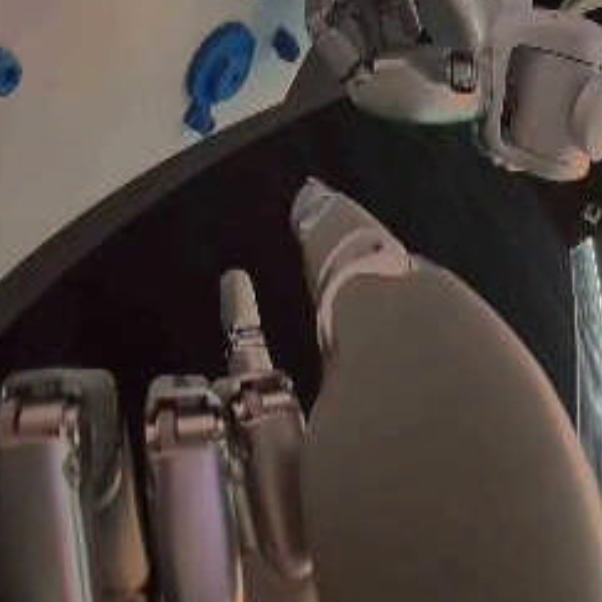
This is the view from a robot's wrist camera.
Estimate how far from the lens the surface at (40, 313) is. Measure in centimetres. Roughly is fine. 26
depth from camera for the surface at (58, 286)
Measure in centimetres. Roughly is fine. 27
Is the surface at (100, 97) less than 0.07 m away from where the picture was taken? no
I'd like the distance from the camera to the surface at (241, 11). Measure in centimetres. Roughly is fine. 22
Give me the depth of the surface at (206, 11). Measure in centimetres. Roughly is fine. 19
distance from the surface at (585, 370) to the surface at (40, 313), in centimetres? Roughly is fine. 220
